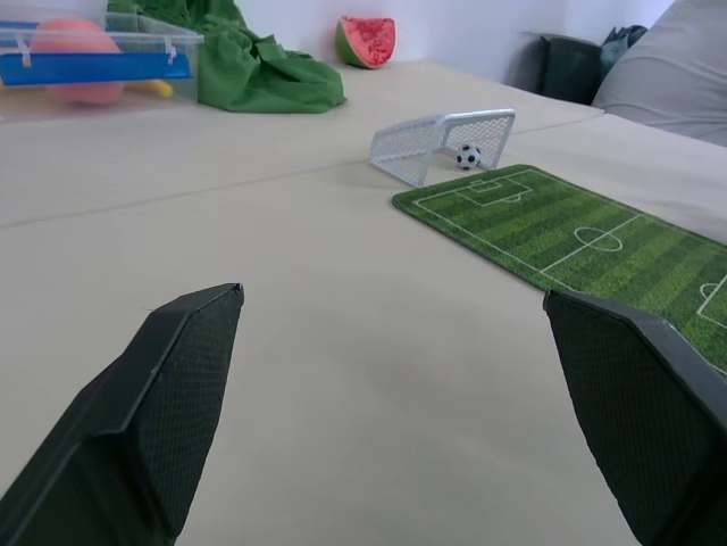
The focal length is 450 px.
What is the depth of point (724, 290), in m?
0.28
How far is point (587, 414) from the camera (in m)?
0.08
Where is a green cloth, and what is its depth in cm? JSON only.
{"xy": [245, 73], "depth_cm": 45.6}
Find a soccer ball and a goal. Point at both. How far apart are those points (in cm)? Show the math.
Soccer ball: pixel (468, 156), depth ~ 39.8 cm
Goal: pixel (404, 147), depth ~ 35.6 cm
Difference in the image plane ~ 6.1 cm
Depth difference = 39.8 - 35.6 = 4.2 cm
Straight-line distance = sqrt(difference in the image plane**2 + depth difference**2) = sqrt(6.1**2 + 4.2**2) = 7.4 cm
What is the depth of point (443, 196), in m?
0.34
